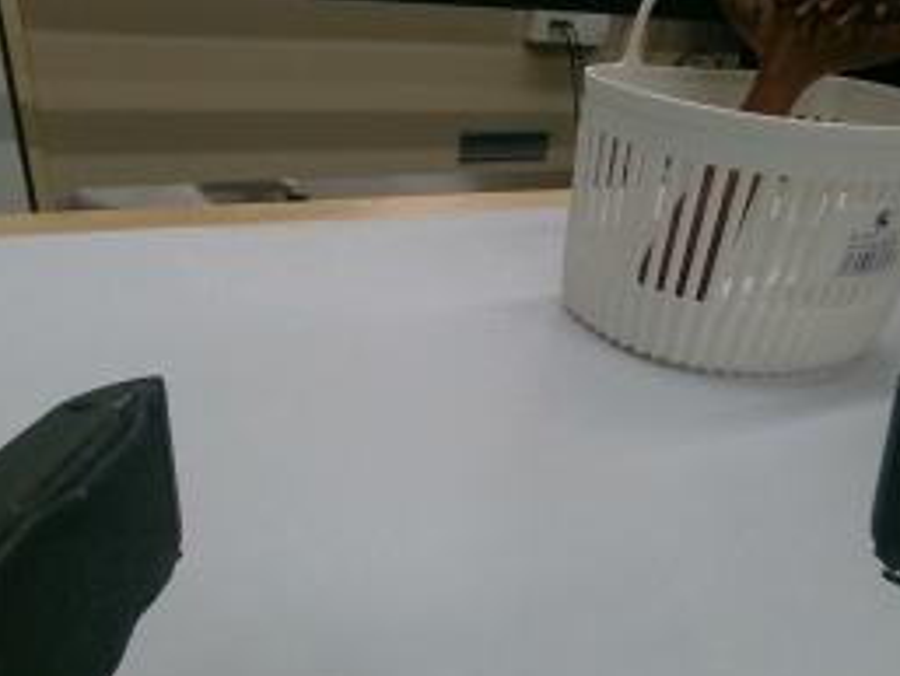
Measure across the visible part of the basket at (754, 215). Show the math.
Physical span: about 14.7 cm
Edges: (585, 99), (899, 292)
Span in the image = sqrt((899 - 585)^2 + (292 - 99)^2) = 369 px
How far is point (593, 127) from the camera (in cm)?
29.7
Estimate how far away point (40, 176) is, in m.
1.29
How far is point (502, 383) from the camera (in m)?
0.28
